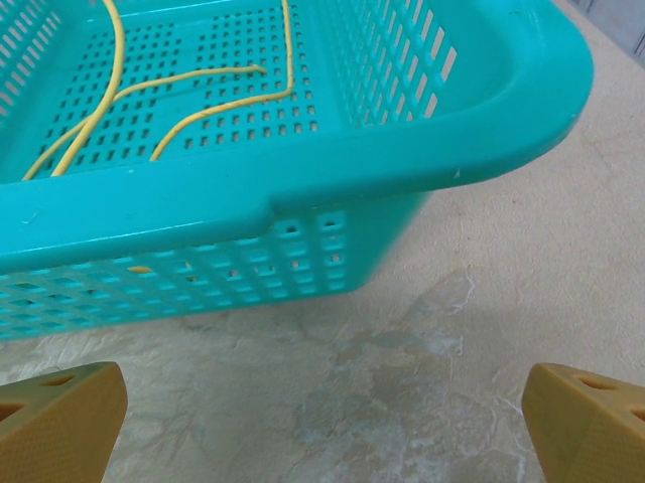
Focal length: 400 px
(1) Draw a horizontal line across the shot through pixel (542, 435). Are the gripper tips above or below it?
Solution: above
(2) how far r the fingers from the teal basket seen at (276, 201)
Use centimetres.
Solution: ~5.2 cm
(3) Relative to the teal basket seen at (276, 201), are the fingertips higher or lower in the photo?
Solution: lower
